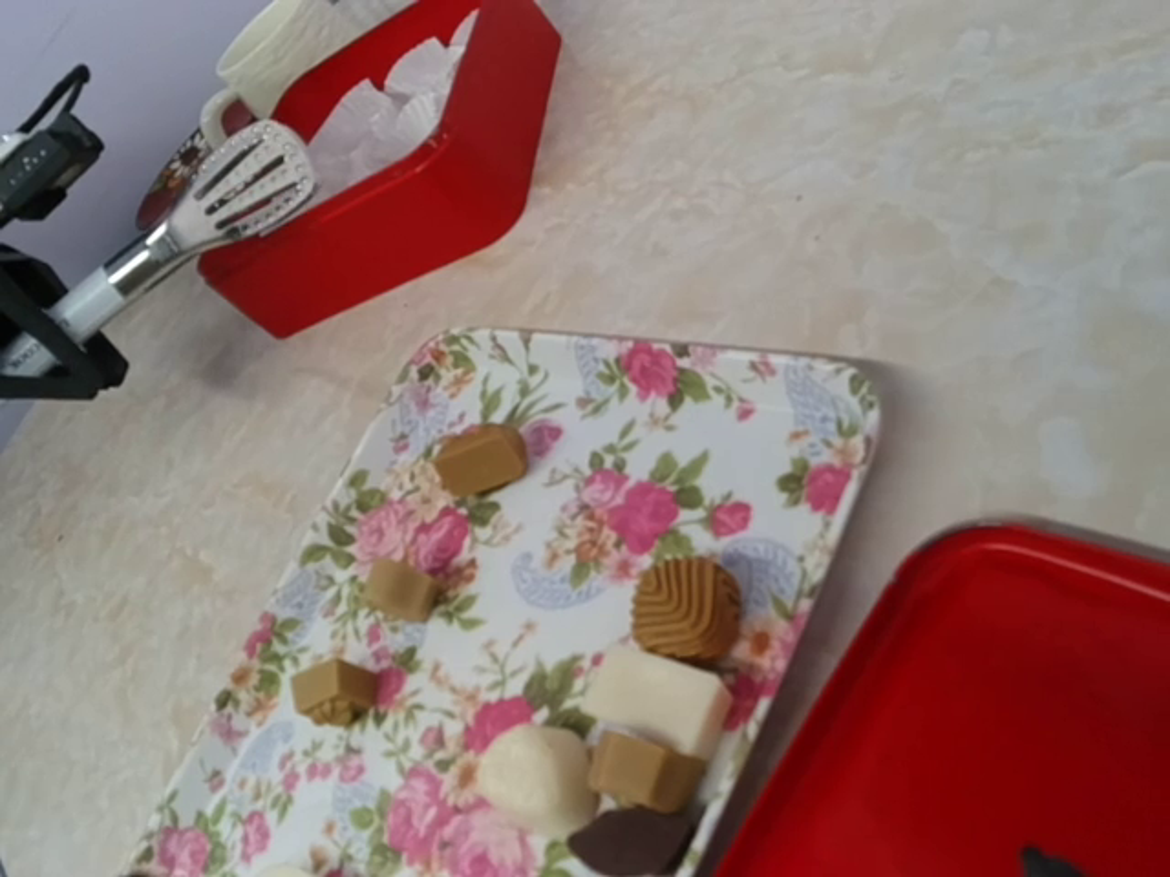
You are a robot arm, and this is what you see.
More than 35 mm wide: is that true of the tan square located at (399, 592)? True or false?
False
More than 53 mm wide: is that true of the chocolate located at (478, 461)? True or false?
False
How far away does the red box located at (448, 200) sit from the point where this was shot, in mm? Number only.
411
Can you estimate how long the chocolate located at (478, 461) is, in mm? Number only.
33
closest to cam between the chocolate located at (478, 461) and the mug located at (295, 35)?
chocolate
